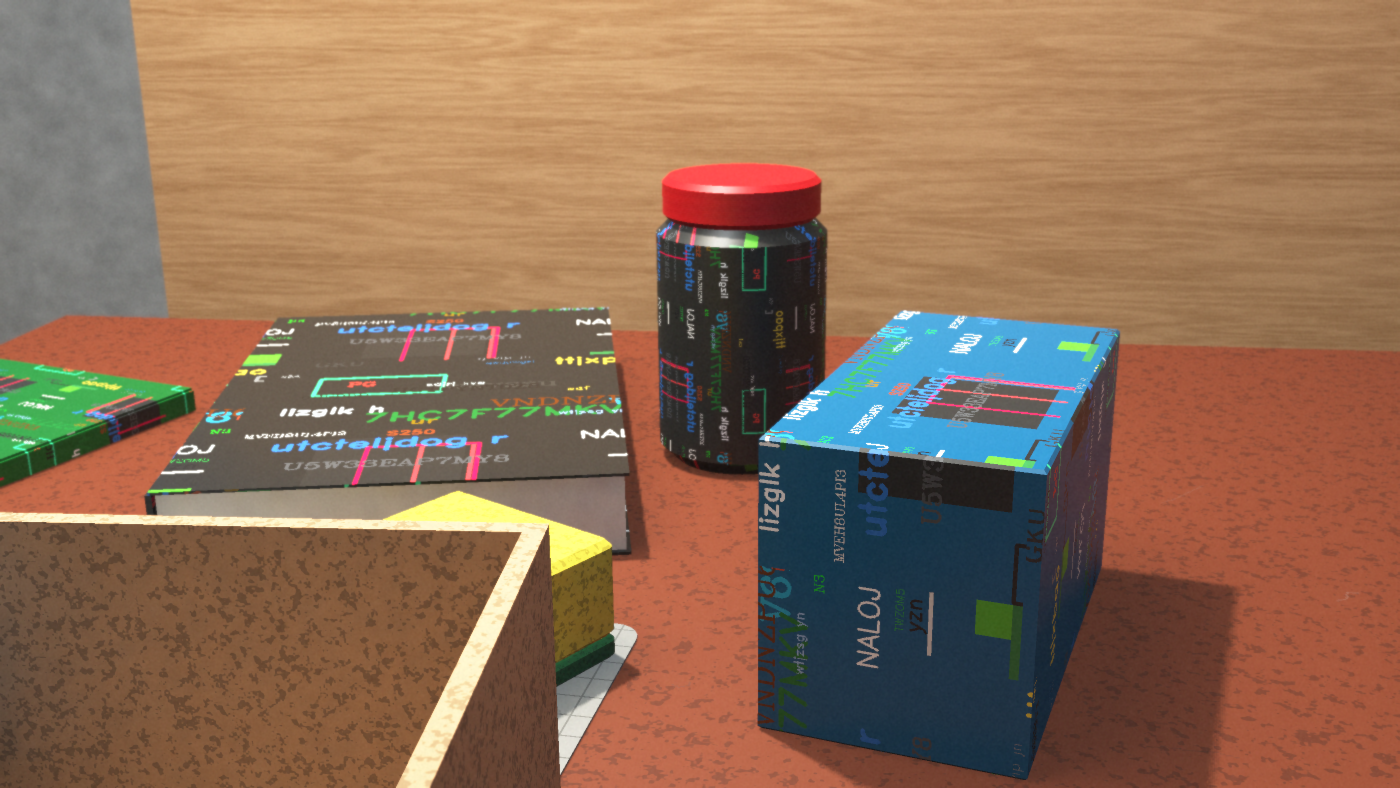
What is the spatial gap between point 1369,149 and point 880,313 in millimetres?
269

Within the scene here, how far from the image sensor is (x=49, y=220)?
2.951 meters

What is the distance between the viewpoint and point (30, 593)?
291 millimetres

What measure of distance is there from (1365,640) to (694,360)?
229 millimetres

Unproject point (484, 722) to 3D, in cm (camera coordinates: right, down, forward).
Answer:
(-3.4, 5.1, 22.8)

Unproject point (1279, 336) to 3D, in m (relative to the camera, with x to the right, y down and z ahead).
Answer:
(0.317, -0.031, 0.797)

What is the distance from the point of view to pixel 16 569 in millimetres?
290

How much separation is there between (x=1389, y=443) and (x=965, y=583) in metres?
0.302

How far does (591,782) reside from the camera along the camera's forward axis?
333mm

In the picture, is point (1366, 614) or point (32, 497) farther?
point (32, 497)

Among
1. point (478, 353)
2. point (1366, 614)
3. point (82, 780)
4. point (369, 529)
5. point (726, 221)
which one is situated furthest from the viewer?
point (478, 353)

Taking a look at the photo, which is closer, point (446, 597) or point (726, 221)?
point (446, 597)

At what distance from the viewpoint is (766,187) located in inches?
19.34

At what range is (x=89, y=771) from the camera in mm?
303

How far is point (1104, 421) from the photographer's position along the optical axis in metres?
0.406

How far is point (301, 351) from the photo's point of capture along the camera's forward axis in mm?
585

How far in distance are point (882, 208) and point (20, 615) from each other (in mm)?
585
